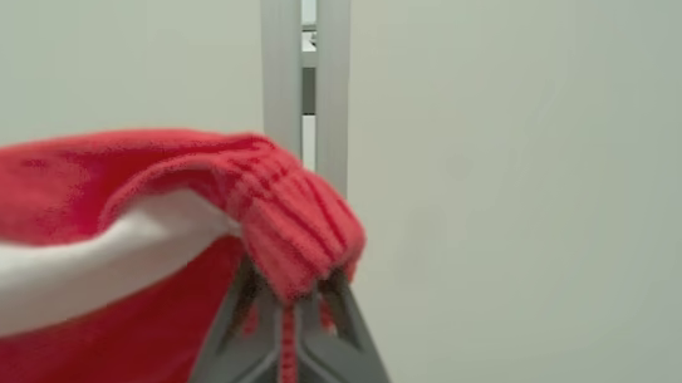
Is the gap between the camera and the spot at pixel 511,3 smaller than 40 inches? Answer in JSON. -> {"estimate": true}
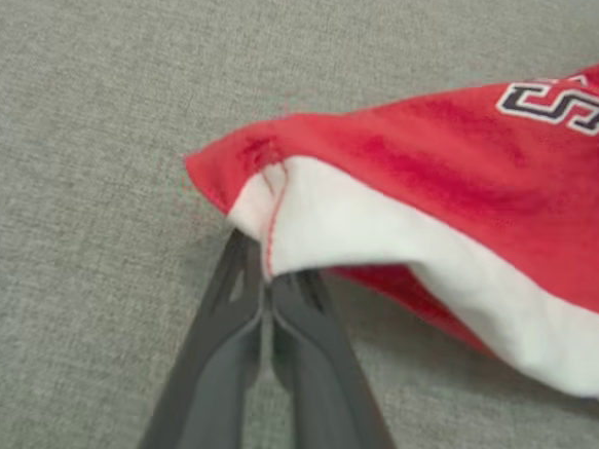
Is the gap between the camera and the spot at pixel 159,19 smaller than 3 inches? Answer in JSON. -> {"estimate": false}
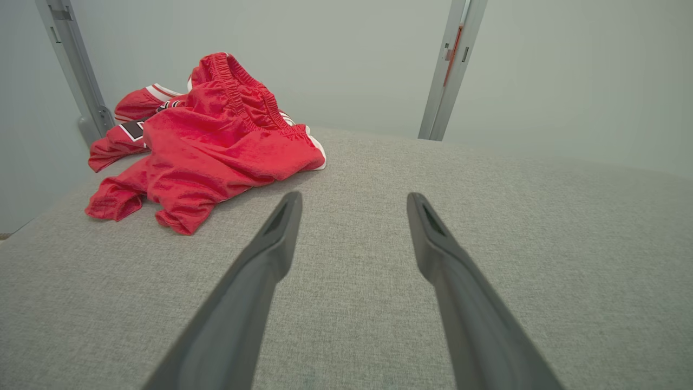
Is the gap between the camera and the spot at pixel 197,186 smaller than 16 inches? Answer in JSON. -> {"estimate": true}
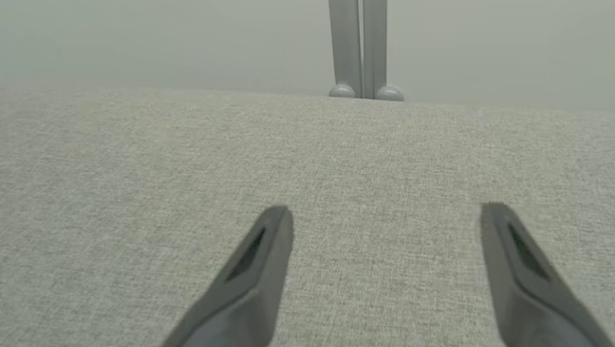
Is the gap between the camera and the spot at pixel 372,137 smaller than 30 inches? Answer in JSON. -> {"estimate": true}
